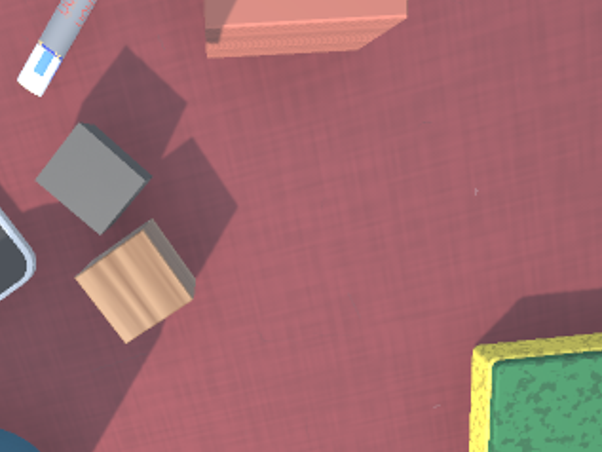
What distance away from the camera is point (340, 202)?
9.41 inches

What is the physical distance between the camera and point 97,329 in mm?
229

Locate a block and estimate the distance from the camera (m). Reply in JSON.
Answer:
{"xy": [137, 282], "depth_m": 0.197}

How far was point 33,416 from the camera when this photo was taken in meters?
0.23

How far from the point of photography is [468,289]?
0.833 feet

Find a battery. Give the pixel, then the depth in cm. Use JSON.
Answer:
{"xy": [59, 35], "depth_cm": 20.2}

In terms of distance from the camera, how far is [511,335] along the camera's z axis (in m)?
0.26
